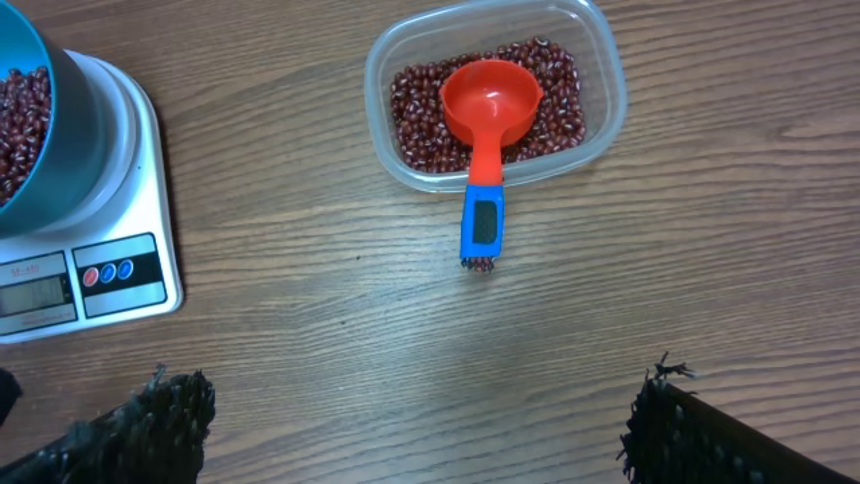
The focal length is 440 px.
Compute the x-y correction (tool frame, no approach) needed to point the gripper at the orange scoop. Answer in a sentence.
Answer:
Pointing the fingers straight at the orange scoop calls for a shift of 0.045 m to the right and 0.037 m up.
Exercise: find the lateral displacement from the fingertips to the container near (466, 27). Answer in a sentence.
Answer:
The left/right displacement of the container near (466, 27) relative to the tool tip is 0.025 m to the right.
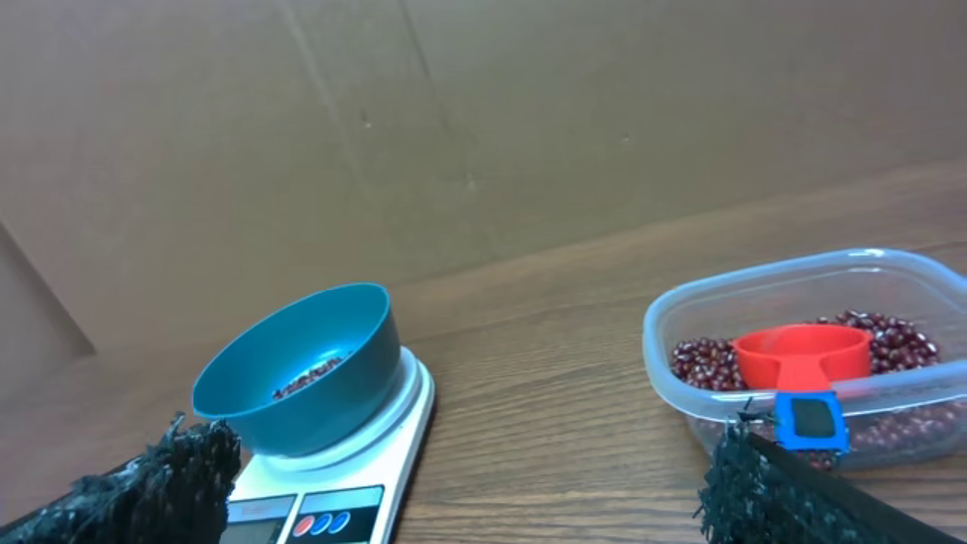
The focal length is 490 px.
Compute the x-y correction (tool frame, no approach) needed to point the gripper at the white scale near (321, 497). Answer in a sentence.
Answer:
Pointing the fingers straight at the white scale calls for a shift of 0.113 m to the left and 0.217 m down.
Exercise: find the lateral displacement from the fingertips to the container near (892, 281). Answer in a sentence.
Answer:
The left/right displacement of the container near (892, 281) relative to the tool tip is 0.238 m to the right.
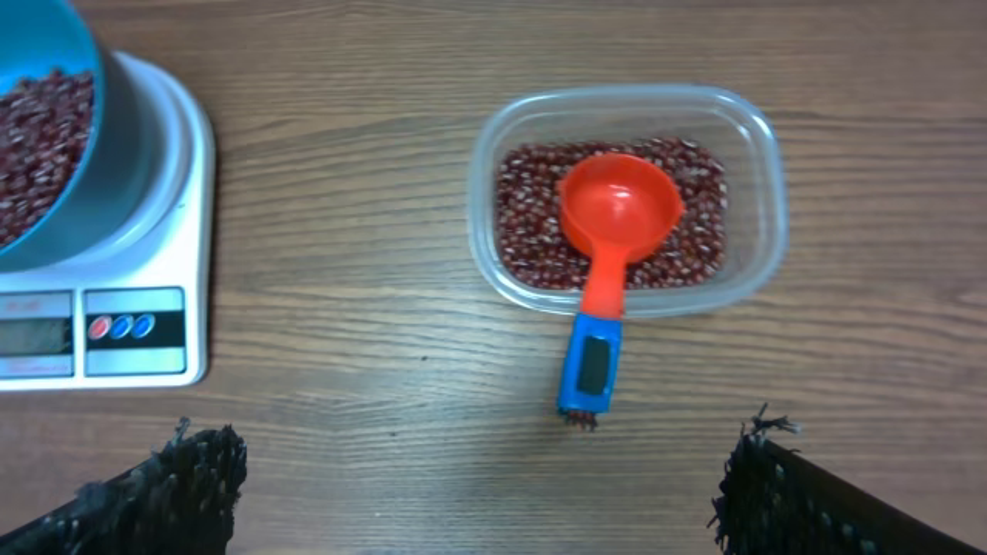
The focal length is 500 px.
Compute the x-y correction (tool frame, no approach) needed to point the gripper at the container near (622, 113). Answer in a sentence.
Answer:
Pointing the fingers straight at the container near (622, 113) calls for a shift of 0.072 m to the right and 0.038 m up.
Exercise: find the lateral displacement from the fingertips to the orange scoop. Answer in a sentence.
Answer:
The left/right displacement of the orange scoop relative to the tool tip is 0.078 m to the right.
